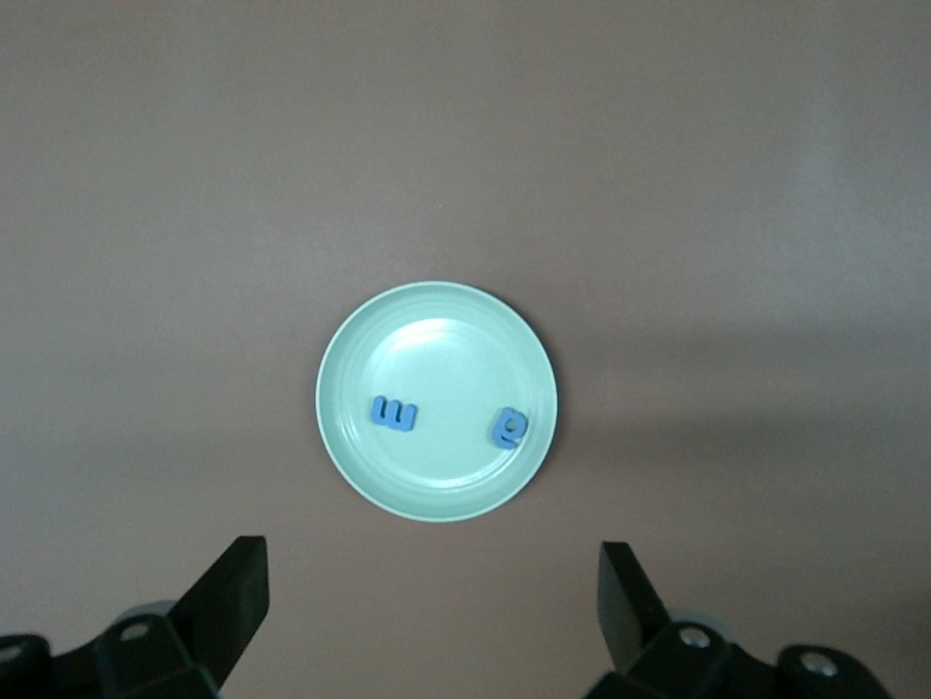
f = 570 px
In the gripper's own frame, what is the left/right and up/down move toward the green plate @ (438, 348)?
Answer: 0.017 m left and 0.040 m up
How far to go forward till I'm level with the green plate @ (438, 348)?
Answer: roughly 0.318 m
